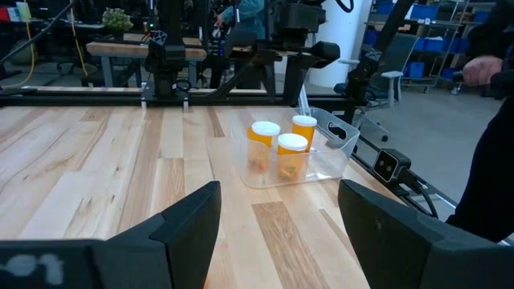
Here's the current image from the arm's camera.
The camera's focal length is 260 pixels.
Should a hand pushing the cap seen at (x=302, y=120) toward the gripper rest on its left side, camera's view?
No
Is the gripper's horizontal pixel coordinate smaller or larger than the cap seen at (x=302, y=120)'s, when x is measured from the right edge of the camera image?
Larger
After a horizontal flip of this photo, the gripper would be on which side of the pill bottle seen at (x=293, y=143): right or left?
Right
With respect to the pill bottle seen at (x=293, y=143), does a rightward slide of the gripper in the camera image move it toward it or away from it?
Toward it
